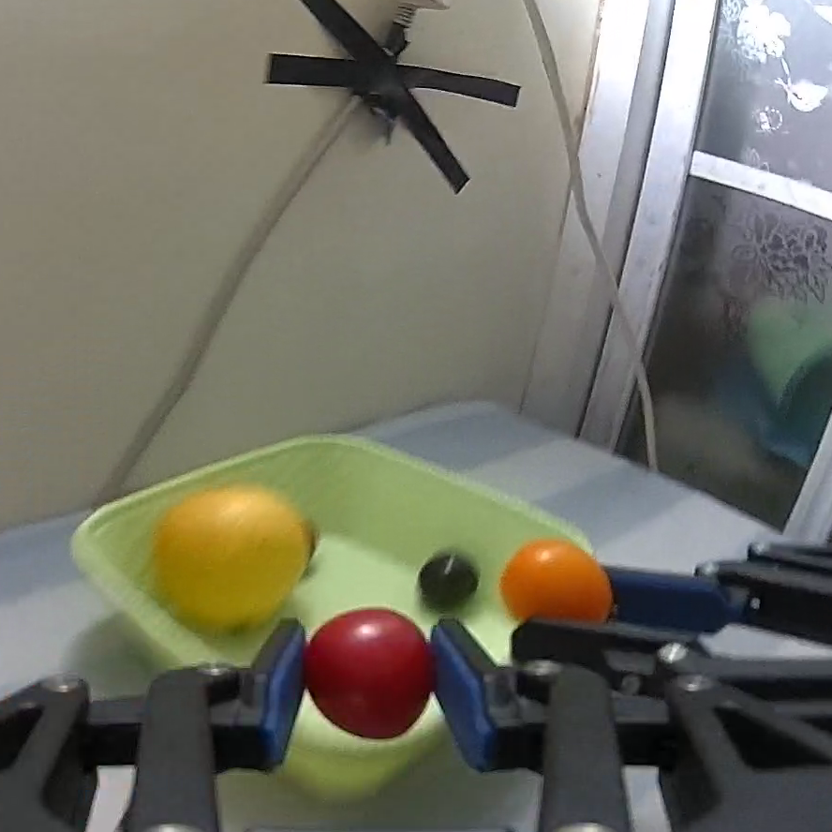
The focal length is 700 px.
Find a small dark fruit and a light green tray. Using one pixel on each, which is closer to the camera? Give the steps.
Small dark fruit: at (447, 581), depth: about 31.8 cm
Light green tray: at (269, 464), depth: about 35.6 cm
Comparison: 31.8 < 35.6
Closer: small dark fruit
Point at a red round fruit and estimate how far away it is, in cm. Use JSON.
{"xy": [367, 672], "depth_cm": 13.8}
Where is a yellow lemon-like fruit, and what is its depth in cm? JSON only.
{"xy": [227, 567], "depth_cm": 27.0}
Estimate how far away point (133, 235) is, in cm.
34.9
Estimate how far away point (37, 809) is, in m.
0.06
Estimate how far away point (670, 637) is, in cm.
16.7
